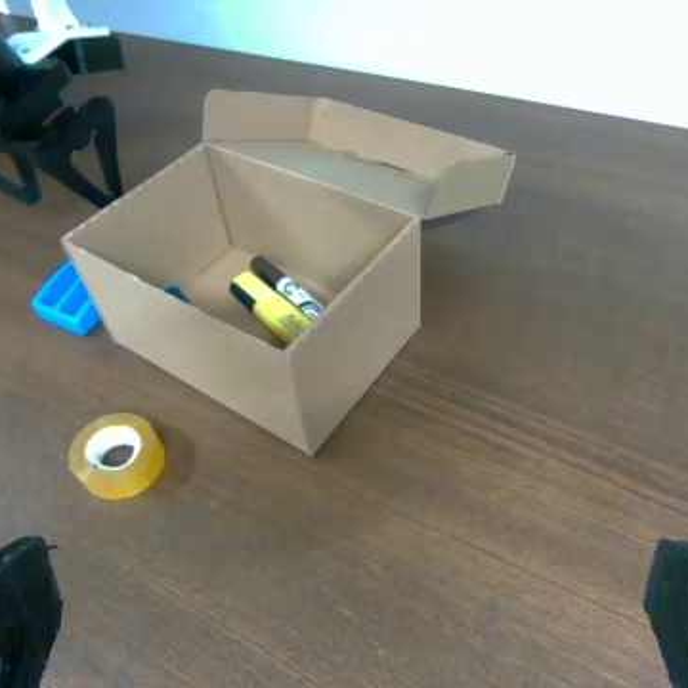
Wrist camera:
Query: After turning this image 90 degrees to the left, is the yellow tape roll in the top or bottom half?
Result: Bottom.
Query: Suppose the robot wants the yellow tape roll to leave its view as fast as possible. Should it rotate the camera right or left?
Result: Right.
